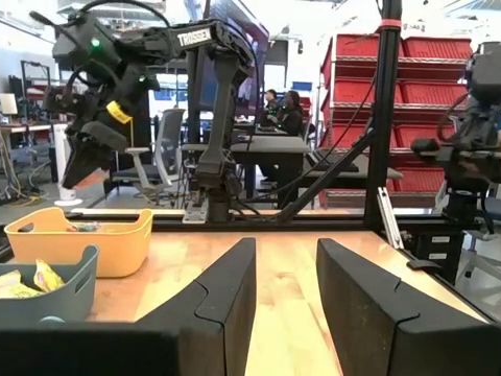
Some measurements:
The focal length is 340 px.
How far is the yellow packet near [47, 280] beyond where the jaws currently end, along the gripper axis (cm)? About 25.1cm.
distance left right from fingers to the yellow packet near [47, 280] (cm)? 27.4cm left.
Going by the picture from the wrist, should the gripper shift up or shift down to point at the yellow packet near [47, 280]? Down.
